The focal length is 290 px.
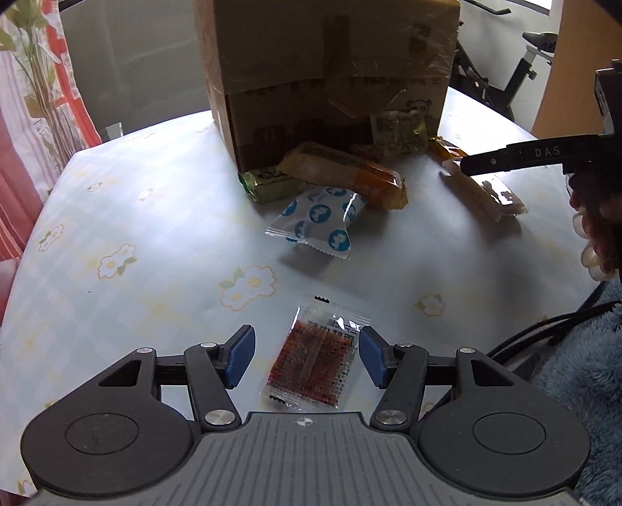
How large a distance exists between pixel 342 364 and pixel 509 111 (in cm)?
167.7

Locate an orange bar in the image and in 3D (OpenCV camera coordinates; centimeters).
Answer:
(350, 174), at (4.0, -7.9, 24.9)

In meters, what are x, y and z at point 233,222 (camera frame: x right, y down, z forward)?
(-0.067, -0.037, 0.258)

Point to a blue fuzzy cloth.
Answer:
(583, 369)

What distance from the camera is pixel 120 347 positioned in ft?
0.58

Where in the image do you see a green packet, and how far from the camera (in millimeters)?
[270,182], 267 millimeters

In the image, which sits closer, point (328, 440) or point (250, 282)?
point (328, 440)

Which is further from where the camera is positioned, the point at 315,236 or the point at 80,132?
the point at 80,132

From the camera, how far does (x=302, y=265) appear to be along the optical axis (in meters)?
0.23

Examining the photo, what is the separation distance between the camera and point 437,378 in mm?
90

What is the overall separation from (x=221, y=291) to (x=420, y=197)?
0.21 metres

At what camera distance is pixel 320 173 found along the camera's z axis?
0.832 ft

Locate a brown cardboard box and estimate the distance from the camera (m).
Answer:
(330,74), 0.246 m

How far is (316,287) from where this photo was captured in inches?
8.38

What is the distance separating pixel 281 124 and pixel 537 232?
0.31 metres

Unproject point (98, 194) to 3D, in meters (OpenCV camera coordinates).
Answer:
(-0.275, -0.091, 0.305)

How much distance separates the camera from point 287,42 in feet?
0.69

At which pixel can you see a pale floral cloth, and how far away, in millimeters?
[116, 241], 248 millimeters

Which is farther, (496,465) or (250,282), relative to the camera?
(250,282)

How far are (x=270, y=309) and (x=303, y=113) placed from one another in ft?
0.67

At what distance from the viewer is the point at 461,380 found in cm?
7.1

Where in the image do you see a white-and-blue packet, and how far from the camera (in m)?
(320,217), 0.214 m

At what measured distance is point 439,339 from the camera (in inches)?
7.20
